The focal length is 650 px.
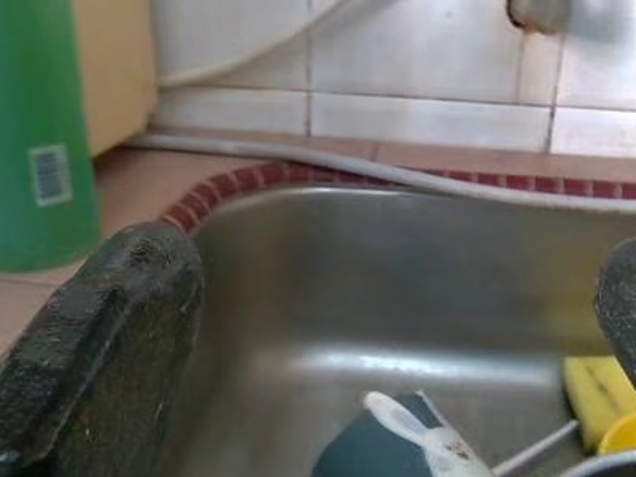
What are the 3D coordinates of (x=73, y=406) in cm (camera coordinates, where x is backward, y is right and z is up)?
(-6.3, -2.3, -1.6)

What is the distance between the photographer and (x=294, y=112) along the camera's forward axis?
506 mm

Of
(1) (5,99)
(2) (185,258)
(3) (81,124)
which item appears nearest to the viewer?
(2) (185,258)

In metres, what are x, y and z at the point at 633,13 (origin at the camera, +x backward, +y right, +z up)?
(-0.437, 0.225, 0.161)

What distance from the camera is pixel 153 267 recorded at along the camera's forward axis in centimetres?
8.6

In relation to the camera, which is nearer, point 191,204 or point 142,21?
point 191,204

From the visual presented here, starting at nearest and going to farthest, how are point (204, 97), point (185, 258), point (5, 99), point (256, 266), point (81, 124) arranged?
point (185, 258)
point (5, 99)
point (81, 124)
point (256, 266)
point (204, 97)

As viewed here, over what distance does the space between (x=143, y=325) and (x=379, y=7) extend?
17.01 inches

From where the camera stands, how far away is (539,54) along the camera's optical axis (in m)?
0.459

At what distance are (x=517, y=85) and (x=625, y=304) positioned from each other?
41.2 centimetres

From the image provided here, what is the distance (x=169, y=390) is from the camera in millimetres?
92

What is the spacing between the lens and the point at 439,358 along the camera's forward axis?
1.505ft

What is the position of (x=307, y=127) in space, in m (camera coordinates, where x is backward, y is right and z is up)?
(-0.510, -0.008, 0.088)

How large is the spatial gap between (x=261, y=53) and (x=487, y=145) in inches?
7.36

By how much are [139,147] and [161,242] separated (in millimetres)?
397

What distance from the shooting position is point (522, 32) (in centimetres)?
45.5

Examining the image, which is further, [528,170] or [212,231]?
[528,170]

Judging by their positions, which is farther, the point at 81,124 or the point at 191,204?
the point at 191,204

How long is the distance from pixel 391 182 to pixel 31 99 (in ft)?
0.772

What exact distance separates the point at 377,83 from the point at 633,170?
0.199 metres

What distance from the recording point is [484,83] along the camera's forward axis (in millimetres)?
475

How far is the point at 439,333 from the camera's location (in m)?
0.457

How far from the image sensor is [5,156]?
10.83 inches
